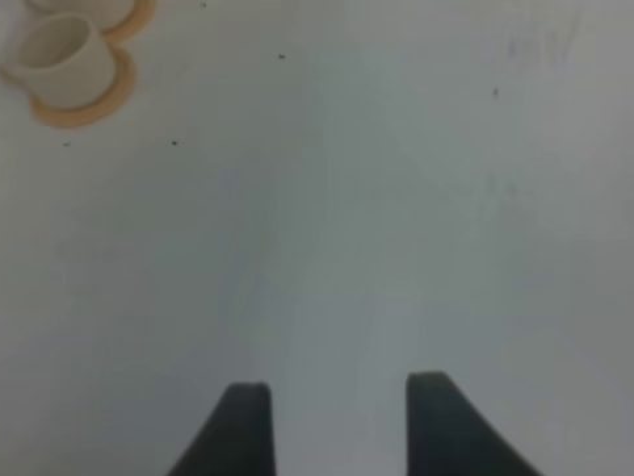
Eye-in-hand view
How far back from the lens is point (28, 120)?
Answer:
49.8 cm
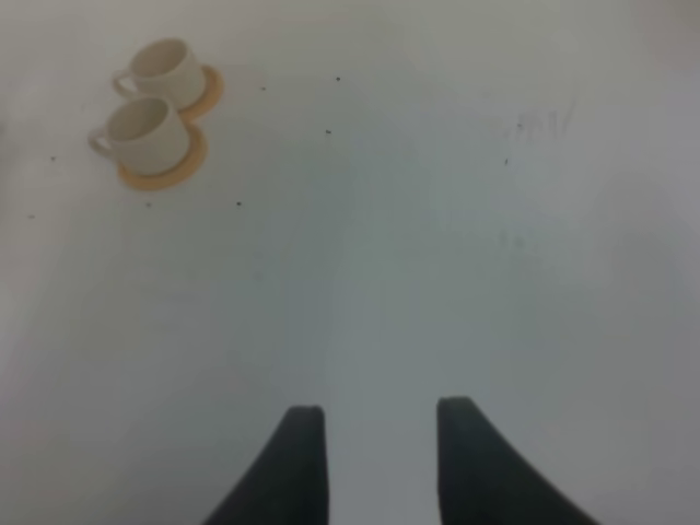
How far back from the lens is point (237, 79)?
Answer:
55.8 cm
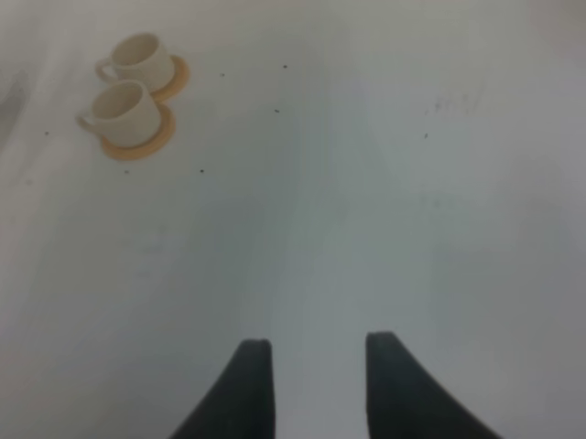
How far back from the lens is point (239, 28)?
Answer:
58.7 cm
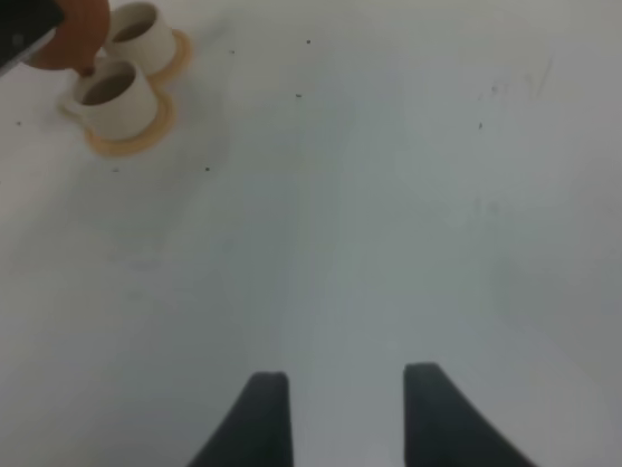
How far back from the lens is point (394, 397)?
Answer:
33.1 cm
